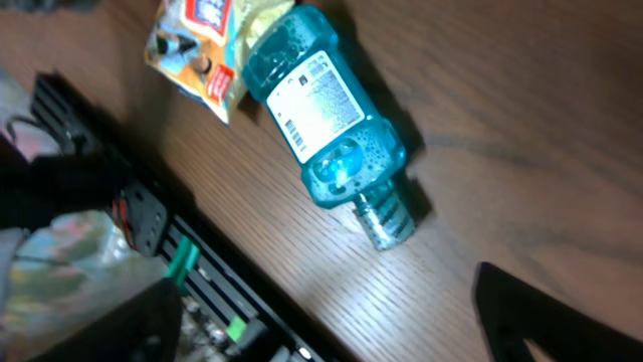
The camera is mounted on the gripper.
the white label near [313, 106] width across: 2 inches
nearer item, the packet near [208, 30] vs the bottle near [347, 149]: the bottle
